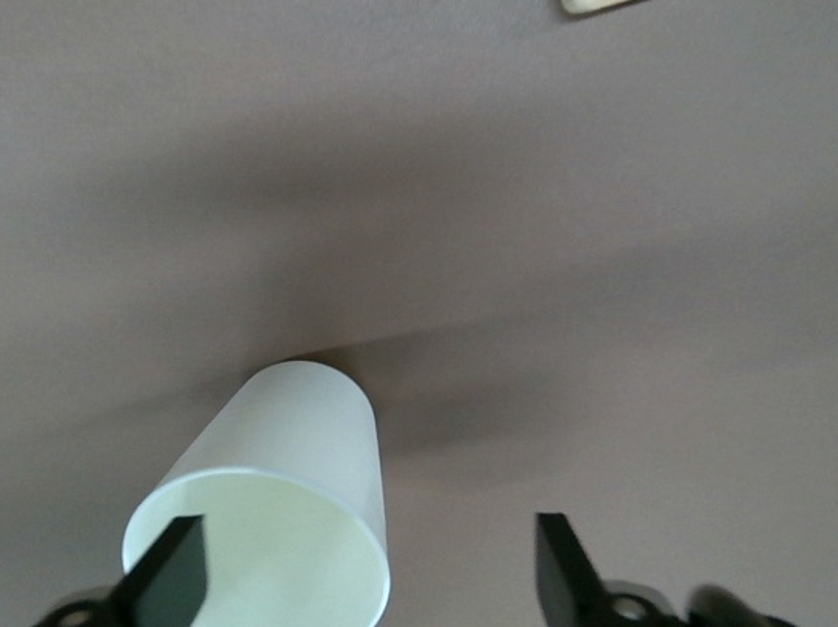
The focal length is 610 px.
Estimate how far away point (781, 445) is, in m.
0.249
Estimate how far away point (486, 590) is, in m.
0.283
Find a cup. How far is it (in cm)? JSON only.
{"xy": [282, 472], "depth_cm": 16.1}
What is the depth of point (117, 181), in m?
0.212
